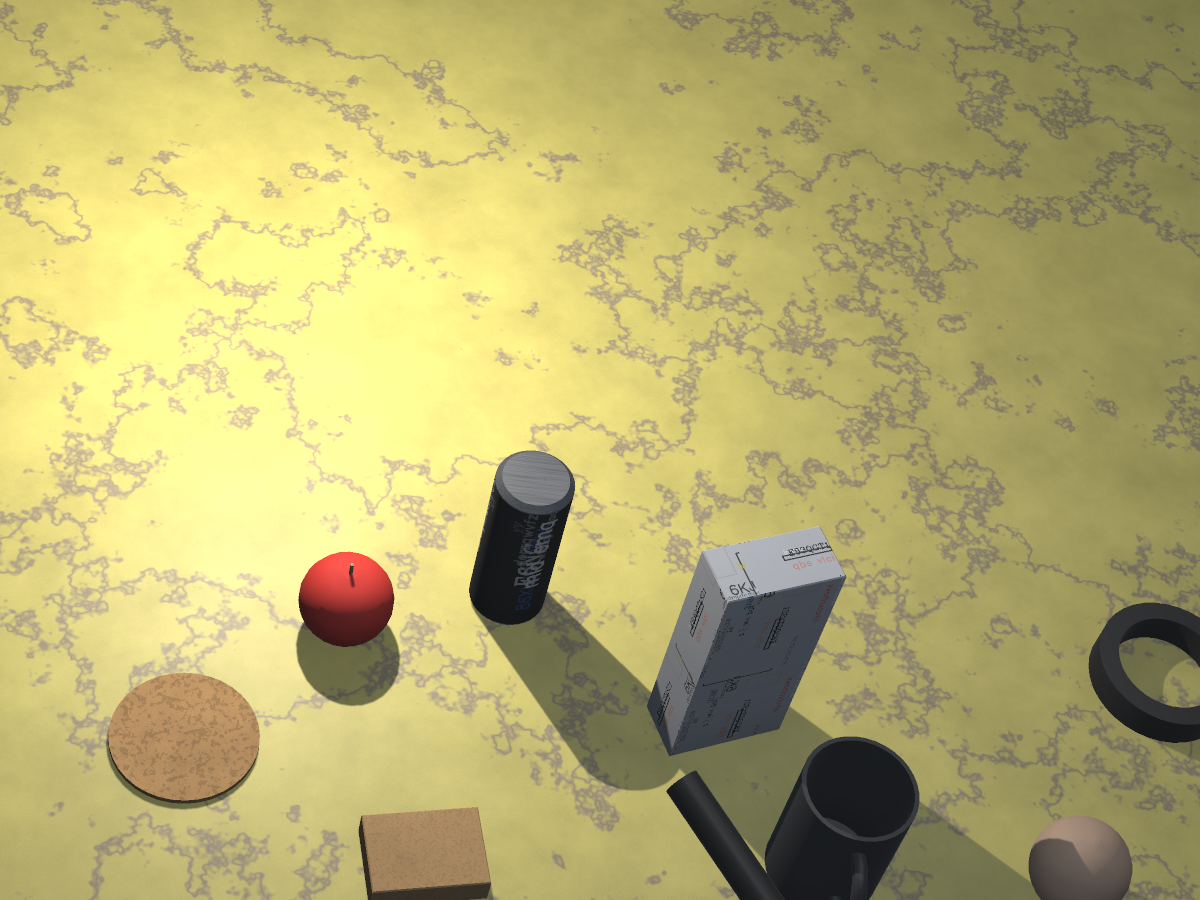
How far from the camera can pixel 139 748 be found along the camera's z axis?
1483mm

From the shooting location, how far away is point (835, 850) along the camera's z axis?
1.44 m

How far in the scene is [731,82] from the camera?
200.4 cm

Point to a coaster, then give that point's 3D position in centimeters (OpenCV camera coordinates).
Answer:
[183, 738], at (-26.8, 18.6, 149.3)

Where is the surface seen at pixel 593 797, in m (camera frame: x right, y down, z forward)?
(-0.004, 0.229, 1.525)

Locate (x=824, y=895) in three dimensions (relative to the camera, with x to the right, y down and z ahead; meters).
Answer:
(0.143, 0.284, 1.477)

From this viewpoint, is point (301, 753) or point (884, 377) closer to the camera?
point (301, 753)

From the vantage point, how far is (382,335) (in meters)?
1.75

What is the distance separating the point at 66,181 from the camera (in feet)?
5.87

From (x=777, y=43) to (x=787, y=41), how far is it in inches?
0.41

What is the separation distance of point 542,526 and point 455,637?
0.12 meters

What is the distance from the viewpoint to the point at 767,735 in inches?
62.24

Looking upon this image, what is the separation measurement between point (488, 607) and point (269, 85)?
0.55 meters

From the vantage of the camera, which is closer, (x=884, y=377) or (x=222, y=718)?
(x=222, y=718)

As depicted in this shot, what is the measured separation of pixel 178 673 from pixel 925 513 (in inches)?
22.43

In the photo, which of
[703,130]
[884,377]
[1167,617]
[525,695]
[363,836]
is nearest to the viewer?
[363,836]

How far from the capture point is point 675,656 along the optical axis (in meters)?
1.51

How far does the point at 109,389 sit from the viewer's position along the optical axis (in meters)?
1.67
